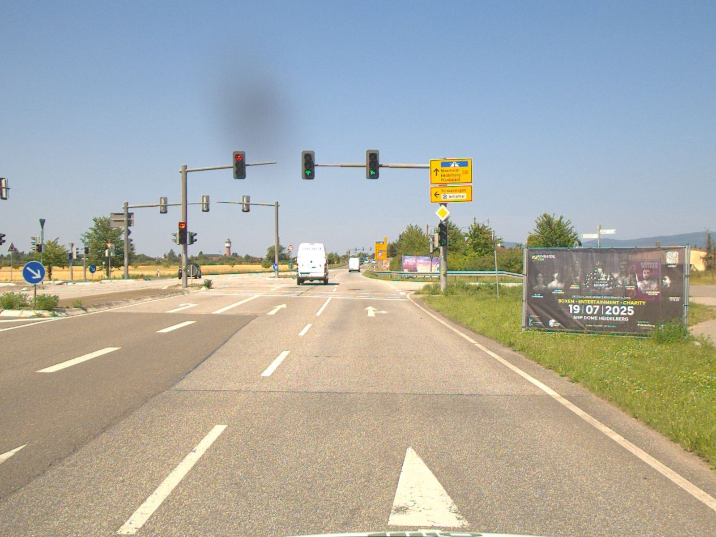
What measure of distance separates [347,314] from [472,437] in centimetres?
1604

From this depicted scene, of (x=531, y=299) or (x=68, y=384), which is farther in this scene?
(x=531, y=299)

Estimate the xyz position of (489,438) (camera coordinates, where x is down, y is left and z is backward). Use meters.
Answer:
(1.46, -1.19, -6.49)

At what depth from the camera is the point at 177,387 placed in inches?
360

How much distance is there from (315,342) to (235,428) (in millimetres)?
7718

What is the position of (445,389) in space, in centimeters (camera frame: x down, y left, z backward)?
(144, -110, -903)

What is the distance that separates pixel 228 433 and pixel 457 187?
1178 inches

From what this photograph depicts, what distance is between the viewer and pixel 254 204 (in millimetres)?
62737

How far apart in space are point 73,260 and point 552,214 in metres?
51.5

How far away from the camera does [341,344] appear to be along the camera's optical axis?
561 inches

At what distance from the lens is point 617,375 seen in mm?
9405

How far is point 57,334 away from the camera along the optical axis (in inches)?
605

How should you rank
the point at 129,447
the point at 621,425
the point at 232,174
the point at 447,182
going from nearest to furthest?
the point at 129,447, the point at 621,425, the point at 447,182, the point at 232,174

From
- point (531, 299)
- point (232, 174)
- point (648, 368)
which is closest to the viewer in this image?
point (648, 368)

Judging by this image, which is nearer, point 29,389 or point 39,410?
point 39,410

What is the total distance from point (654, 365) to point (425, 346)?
4844 millimetres

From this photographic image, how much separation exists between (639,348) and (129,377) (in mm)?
8342

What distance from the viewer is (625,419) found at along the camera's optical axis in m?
7.31

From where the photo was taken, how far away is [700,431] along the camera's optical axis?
6.10 meters

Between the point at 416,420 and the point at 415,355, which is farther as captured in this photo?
the point at 415,355

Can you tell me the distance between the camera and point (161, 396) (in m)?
8.52

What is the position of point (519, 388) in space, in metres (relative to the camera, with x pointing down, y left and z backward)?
(1.44, -2.05, -9.08)

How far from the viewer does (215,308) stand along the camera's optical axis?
24.4 m
